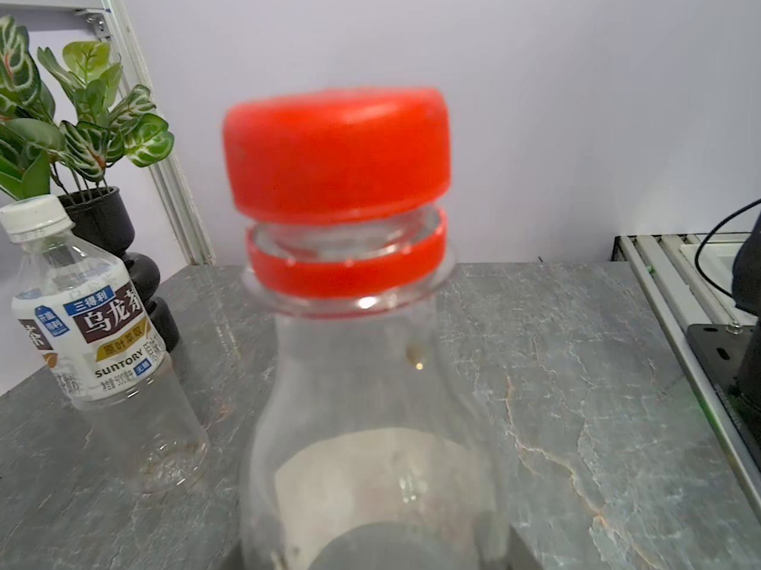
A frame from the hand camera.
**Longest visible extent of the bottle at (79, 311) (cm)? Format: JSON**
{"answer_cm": 21.3}

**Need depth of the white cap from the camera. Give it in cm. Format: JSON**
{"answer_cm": 22.3}

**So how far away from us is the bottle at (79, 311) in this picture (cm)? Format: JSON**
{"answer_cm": 23.2}

